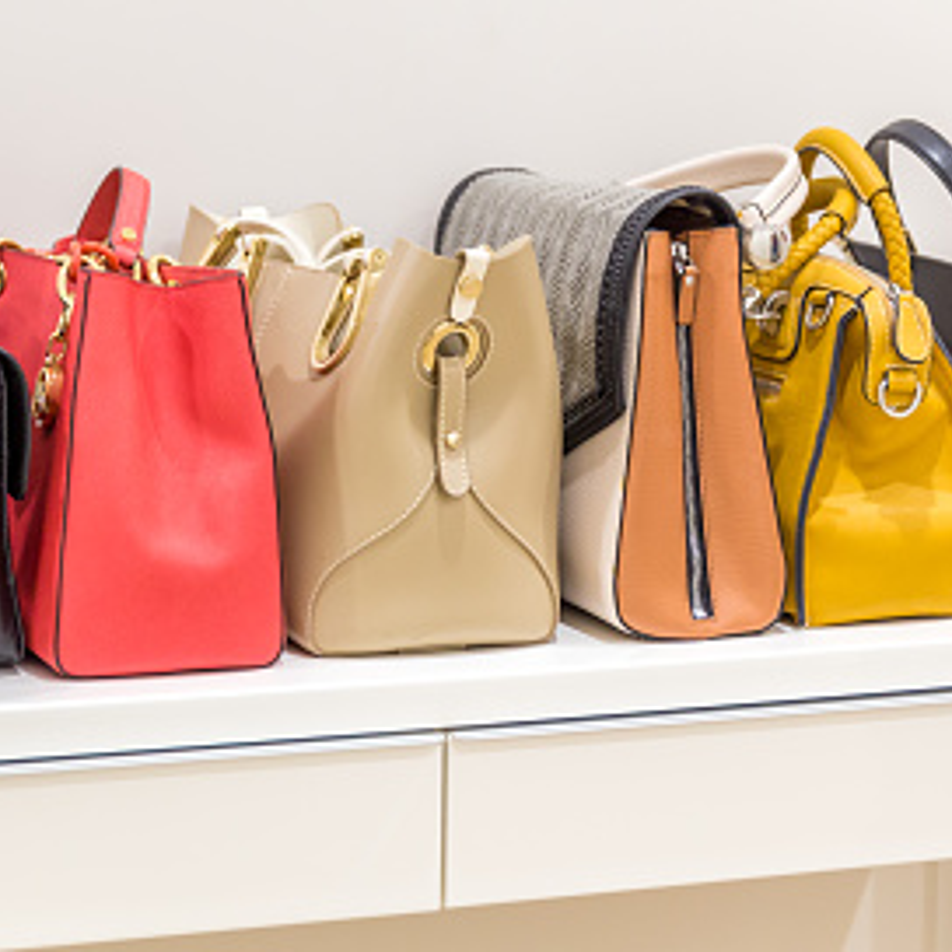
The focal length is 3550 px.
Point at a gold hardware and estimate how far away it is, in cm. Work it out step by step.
Pixel: (54, 355)
Endpoints: (40, 425), (71, 260)
Apparent size = √((71 - 40)² + (425 - 260)²) = 168 px
Real size ≈ 9.9 cm
Depth = focal length · real size / apparent size = 3550 · 9.9 / 168 = 209.2 cm
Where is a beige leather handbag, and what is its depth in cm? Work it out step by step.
Pixel: (404, 435)
Endpoints: (334, 211), (467, 645)
Apparent size = √((467 - 334)² + (645 - 211)²) = 454 px
Real size ≈ 27.2 cm
Depth = focal length · real size / apparent size = 3550 · 27.2 / 454 = 212.7 cm
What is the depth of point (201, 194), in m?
2.413
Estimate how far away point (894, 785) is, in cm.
220.2
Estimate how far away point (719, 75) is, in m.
2.500
